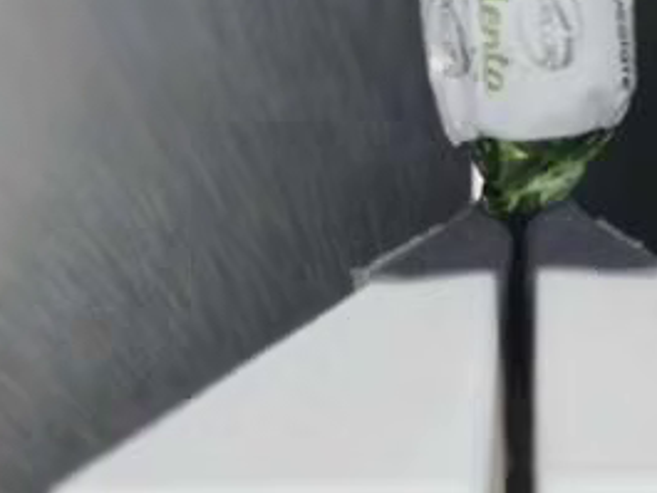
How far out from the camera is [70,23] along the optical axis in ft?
0.774

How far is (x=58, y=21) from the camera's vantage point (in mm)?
236

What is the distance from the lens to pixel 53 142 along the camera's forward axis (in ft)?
0.782

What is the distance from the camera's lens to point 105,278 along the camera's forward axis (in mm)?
239

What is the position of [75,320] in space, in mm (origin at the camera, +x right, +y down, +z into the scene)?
(-37, 11, 240)

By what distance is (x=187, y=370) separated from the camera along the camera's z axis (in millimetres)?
239

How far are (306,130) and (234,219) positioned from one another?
1.7 cm

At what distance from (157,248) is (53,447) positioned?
0.035 metres

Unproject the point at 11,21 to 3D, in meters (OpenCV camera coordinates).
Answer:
(-0.046, -0.033, 0.238)

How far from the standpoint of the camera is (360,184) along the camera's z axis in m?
0.232

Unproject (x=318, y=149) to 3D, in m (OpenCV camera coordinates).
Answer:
(-0.001, -0.014, 0.232)

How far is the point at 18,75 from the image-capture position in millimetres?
239

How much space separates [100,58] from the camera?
0.235 meters

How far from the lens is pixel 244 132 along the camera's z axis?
0.233 m
